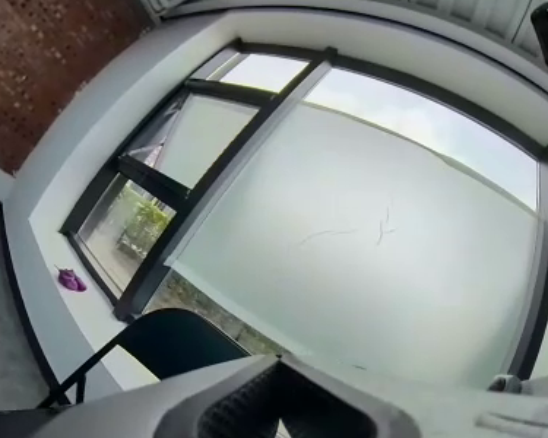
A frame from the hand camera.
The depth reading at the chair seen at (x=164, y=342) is four hundred forty-six millimetres.
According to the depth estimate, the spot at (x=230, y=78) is one thousand six hundred ninety-three millimetres from the camera.
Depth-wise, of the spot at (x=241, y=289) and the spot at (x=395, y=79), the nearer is the spot at (x=241, y=289).
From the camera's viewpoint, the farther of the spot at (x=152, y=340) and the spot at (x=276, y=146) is the spot at (x=276, y=146).
